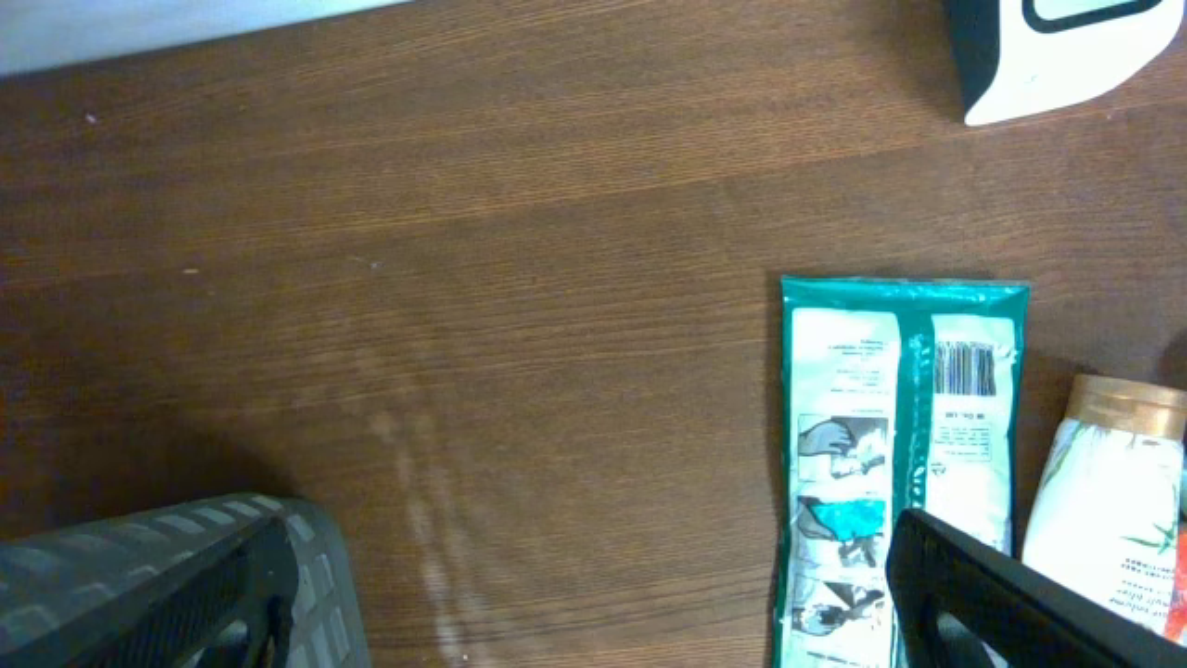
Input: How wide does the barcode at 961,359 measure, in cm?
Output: About 3.3cm.
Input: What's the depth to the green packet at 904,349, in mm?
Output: It's about 346mm away.
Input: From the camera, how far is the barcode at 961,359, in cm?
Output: 34.4cm, roughly.
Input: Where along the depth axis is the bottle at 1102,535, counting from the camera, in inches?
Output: About 12.5in.
